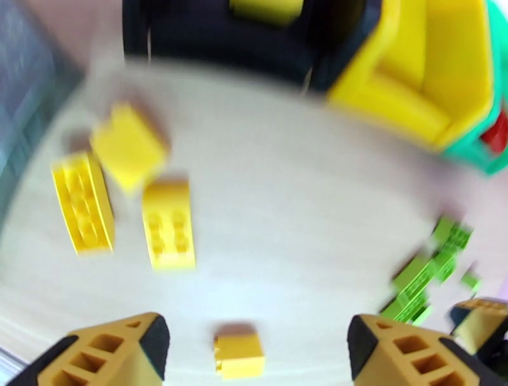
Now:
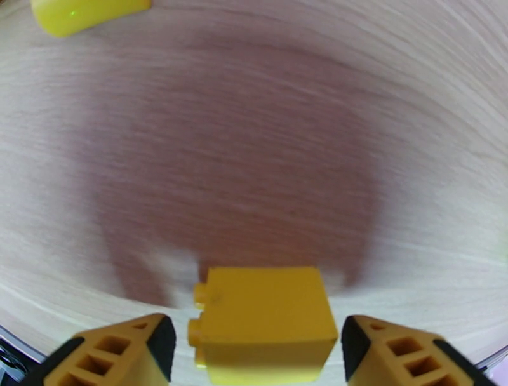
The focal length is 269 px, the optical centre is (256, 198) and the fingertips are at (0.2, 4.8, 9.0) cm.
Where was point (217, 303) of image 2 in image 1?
[224, 348]
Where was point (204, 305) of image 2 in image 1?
[219, 348]
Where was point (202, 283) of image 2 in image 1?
[215, 341]
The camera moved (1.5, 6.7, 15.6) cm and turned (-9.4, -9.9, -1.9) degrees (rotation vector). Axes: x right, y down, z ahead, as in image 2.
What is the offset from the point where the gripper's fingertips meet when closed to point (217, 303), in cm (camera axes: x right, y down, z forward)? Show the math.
Match in image 1: (224, 348)
Lens distortion: too large to triangulate
Depth ~ 7.5 cm
Right of the camera ~ -1.2 cm
Down from the camera ~ 3.1 cm
Offset = (right, down, depth) - fingertips = (-1.2, 3.1, 7.5) - (0.2, 4.8, 9.0) = (-1.4, -1.7, -1.5) cm
If I closed now, would that point be between the fingertips? no
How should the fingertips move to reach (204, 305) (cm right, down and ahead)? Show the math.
Match in image 1: (219, 348)
Lens distortion: too large to triangulate
Depth ~ 7.4 cm
Right of the camera ~ -1.5 cm
Down from the camera ~ 3.2 cm
Offset = (right, down, depth) - fingertips = (-1.5, 3.2, 7.4) - (0.2, 4.8, 9.0) = (-1.7, -1.6, -1.6) cm
If I closed now, would that point be between the fingertips? no
